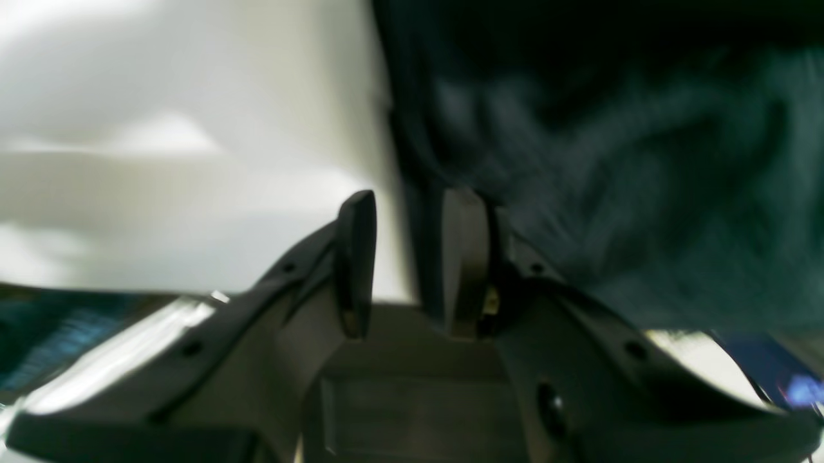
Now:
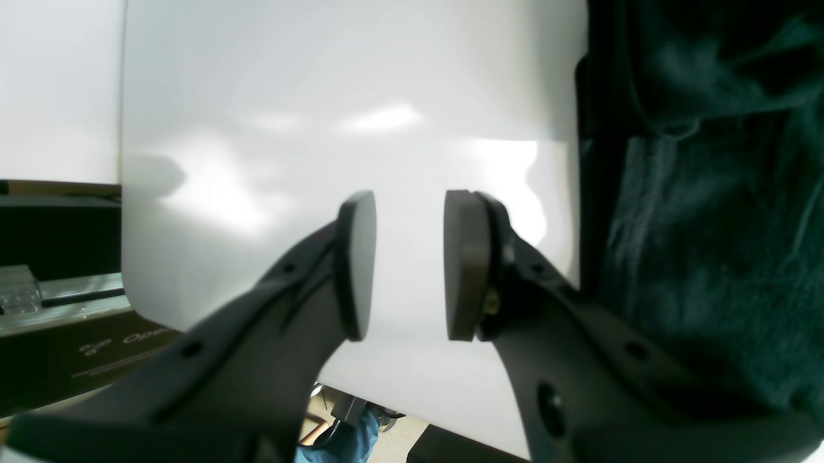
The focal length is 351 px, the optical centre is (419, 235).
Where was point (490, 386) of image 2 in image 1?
[312, 224]
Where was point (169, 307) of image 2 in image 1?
out of view
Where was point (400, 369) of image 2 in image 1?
[204, 240]
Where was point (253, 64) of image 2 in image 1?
out of view
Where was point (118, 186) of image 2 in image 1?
out of view
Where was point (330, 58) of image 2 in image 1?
out of view
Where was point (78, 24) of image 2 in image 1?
out of view
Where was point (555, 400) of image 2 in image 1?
on the gripper
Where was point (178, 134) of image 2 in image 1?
out of view
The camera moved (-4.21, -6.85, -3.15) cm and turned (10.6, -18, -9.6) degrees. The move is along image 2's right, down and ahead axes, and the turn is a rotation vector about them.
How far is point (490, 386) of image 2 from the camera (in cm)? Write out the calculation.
Same point in image 1: (312, 224)
Lens distortion: small
Corrected for the turn = (312, 224) rotated by (-10.6, 18, 9.6) degrees = (423, 281)
Disparity in y = 281 − 386 = -105 px
Pixels from centre = 281 − 235 = 46 px
Depth = (focal length × move down − pixels from centre × move ahead) ÷ disparity = (351 × (-6.85) − 46 × (-3.15)) ÷ (-105) = (-2404.35 − (-144.9)) ÷ (-105) = -2259.45 ÷ (-105) = 21.5 cm
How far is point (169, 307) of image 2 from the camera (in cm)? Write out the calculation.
Same point in image 1: out of view, so can't triangulate
Depth by eye ≈ 36.3 cm
